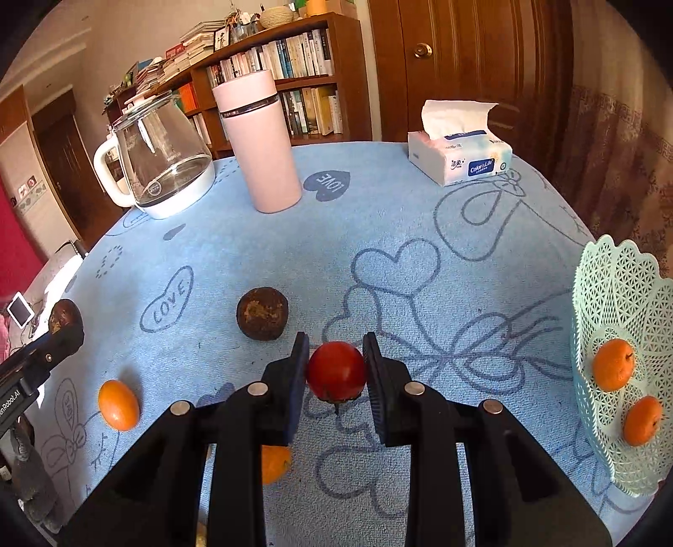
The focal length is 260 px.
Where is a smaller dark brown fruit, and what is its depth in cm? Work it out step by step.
Pixel: (262, 314)
Edge pixels: (262, 287), (262, 341)
Span in pixels = 341 − 287 = 54 px
Actual span ≈ 3.9 cm
Depth = focal length × actual span / span in pixels = 260 × 3.9 / 54 = 18.8 cm
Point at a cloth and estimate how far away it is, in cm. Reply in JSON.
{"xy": [175, 372], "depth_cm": 16.8}
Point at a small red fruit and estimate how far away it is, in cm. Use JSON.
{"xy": [335, 370], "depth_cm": 9.8}
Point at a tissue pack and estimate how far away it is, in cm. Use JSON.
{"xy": [461, 158], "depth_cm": 25.8}
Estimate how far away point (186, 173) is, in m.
0.318
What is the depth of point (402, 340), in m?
0.165
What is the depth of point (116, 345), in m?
0.187
